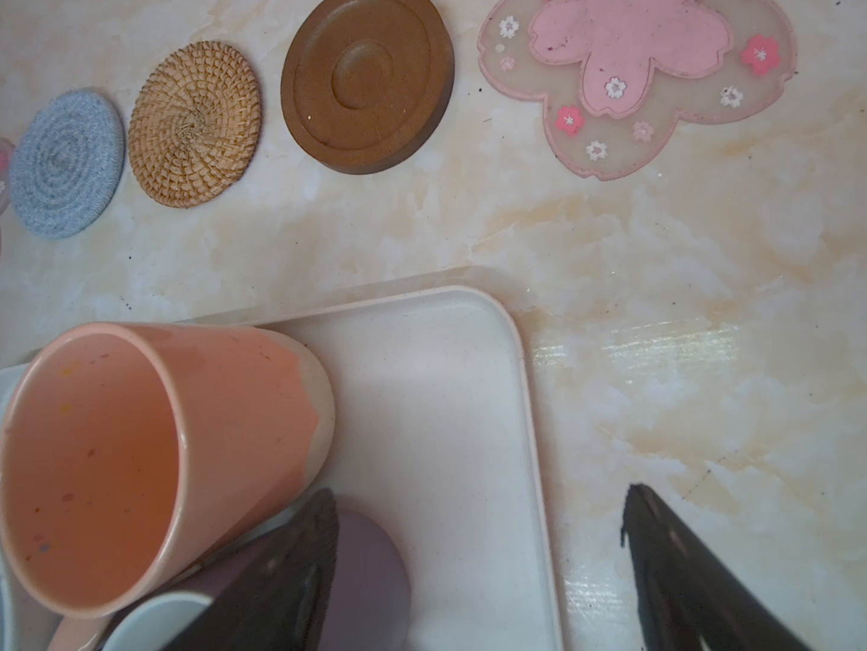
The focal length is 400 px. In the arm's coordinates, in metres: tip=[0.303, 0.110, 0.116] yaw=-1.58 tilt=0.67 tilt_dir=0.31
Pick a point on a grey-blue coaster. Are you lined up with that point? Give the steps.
Grey-blue coaster: at (67, 160)
Where the gripper would land if it went straight down: (527, 441)
Gap right in the image: about -0.333 m
Gap up in the image: about 0.167 m
Image right, in the arm's axes = (cos(yaw), sin(yaw)) = (cos(-1.58), sin(-1.58)) = (-0.009, -1.000)
Image up, in the arm's axes = (-sin(yaw), cos(yaw)) = (1.000, -0.009)
Move = gap right * image right + gap up * image up = -0.333 * (-0.009, -1.000) + 0.167 * (1.000, -0.009) = (0.170, 0.331) m
New position = tip + move = (0.303, 0.110) + (0.170, 0.331) = (0.473, 0.441) m
Length of the move = sqrt(0.170^2 + 0.331^2) = 0.372 m
Lined up (within 0.02 m)? 0.372 >= 0.02, so no
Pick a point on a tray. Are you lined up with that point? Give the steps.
Tray: at (433, 462)
Where the gripper would land if it went straight down: (527, 441)
Gap right in the image: about -0.049 m
Gap up in the image: about -0.012 m
Image right, in the arm's axes = (cos(yaw), sin(yaw)) = (cos(-1.58), sin(-1.58)) = (-0.009, -1.000)
Image up, in the arm's axes = (-sin(yaw), cos(yaw)) = (1.000, -0.009)
Move = gap right * image right + gap up * image up = -0.049 * (-0.009, -1.000) + (-0.012) * (1.000, -0.009) = (-0.012, 0.049) m
New position = tip + move = (0.303, 0.110) + (-0.012, 0.049) = (0.291, 0.159) m
Length of the move = sqrt((-0.012)^2 + 0.049^2) = 0.050 m
Lined up (within 0.02 m)? 0.050 >= 0.02, so no
